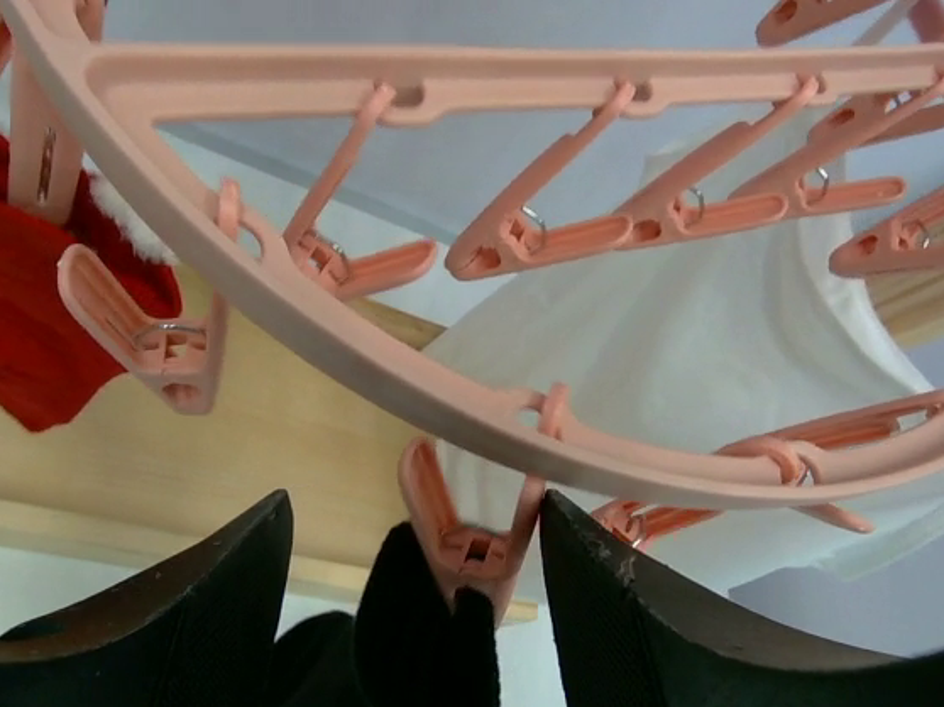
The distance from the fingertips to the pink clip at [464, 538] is 0.020 metres.
